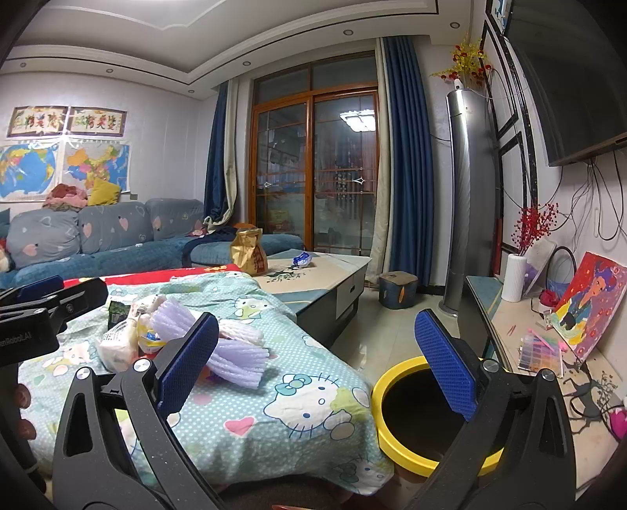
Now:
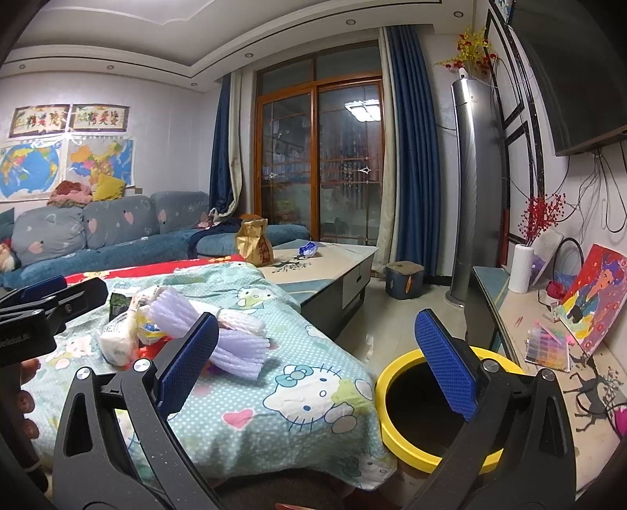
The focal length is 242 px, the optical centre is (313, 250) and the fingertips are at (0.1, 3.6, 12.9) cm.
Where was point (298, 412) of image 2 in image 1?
[298, 419]
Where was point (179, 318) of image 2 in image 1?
[180, 328]
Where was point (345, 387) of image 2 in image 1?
[343, 395]
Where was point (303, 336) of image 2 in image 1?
[300, 346]
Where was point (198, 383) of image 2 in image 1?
[199, 389]
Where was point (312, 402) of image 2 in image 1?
[312, 410]
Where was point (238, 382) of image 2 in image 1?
[239, 390]
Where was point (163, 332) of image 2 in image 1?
[164, 341]
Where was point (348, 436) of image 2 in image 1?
[346, 442]
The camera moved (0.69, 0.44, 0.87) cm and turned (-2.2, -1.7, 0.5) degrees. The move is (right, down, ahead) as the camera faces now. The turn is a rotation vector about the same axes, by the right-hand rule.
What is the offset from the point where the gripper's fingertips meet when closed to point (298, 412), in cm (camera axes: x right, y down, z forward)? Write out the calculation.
Match in image 1: (298, 419)
Lens distortion: too large to triangulate
Depth by eye ≈ 20.6 cm
Right of the camera ≈ -1.5 cm
Down from the camera ≈ 16.5 cm
From the fingertips = (right, down, depth) − fingertips = (-1.5, 16.5, 20.6) − (0.1, 3.6, 12.9) = (-1.6, 12.9, 7.7) cm
Between the fingers? no
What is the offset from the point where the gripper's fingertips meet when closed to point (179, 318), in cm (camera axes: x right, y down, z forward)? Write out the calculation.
Match in image 1: (180, 328)
Lens distortion: large, but it has little effect on this depth
With the camera's turn undone = (180, 328) rotated by (2.2, 1.7, -0.5) degrees = (191, 318)
Shift in x = 191 − 179 = 12 px
Pixels from centre = 191 − 313 = -122 px
Depth = (focal length × move right − pixels from centre × move ahead) ÷ shift = (242 × 0.69 − (-122) × 0.87) ÷ 12 = (166.98 − (-106.14)) ÷ 12 = 273.12 ÷ 12 = 22.8 cm
Right of the camera ≈ -14.7 cm
Down from the camera ≈ 7.5 cm
From the fingertips = (right, down, depth) − fingertips = (-14.7, 7.5, 22.8) − (0.1, 3.6, 12.9) = (-14.8, 3.9, 9.9) cm
Between the fingers? no
